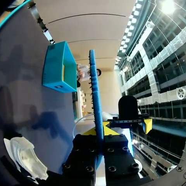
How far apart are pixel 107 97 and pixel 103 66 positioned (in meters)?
1.224

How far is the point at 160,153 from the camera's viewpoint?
297.7 centimetres

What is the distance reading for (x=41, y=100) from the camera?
1.333ft

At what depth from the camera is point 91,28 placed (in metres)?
1.427

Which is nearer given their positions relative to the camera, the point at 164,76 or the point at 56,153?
the point at 56,153

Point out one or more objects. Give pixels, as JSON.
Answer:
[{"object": "insole", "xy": [95, 100]}, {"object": "sneaker", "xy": [23, 155]}]

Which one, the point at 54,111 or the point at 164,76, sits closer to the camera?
the point at 54,111

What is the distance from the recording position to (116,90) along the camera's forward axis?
2.592 m

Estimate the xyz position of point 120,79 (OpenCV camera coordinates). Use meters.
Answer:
(2.610, -1.248, 7.406)

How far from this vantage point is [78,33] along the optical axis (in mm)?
1546

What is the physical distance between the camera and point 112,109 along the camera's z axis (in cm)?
235.7

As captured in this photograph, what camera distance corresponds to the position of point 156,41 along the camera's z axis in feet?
9.646

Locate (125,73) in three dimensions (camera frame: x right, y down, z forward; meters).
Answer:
(3.046, -1.867, 7.126)

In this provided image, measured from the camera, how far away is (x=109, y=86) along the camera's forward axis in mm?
2651

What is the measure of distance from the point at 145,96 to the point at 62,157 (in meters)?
6.230

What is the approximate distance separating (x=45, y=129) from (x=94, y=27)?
1970 mm

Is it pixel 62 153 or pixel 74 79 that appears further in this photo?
pixel 74 79

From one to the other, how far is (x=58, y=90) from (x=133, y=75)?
6660 millimetres
